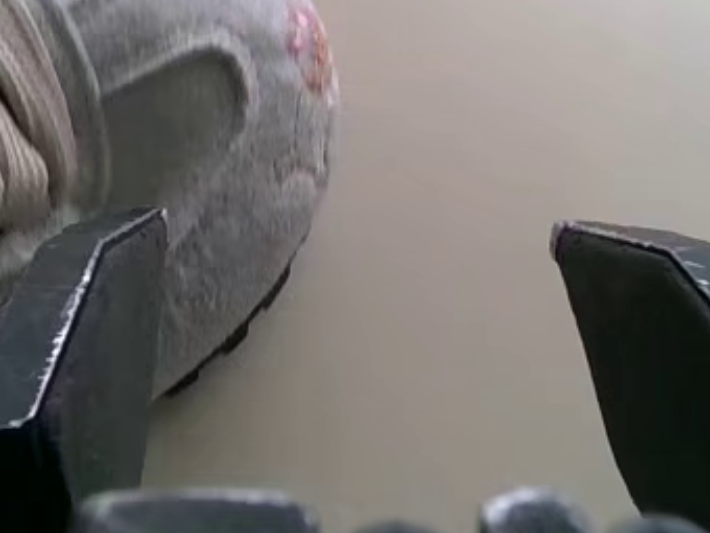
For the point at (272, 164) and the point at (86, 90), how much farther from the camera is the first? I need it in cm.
Approximately 2.1 cm.
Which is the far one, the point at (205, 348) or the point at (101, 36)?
The point at (205, 348) is the farther one.
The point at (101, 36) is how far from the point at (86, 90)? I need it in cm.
They're about 0.8 cm apart.
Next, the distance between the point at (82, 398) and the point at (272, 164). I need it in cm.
~7.1 cm
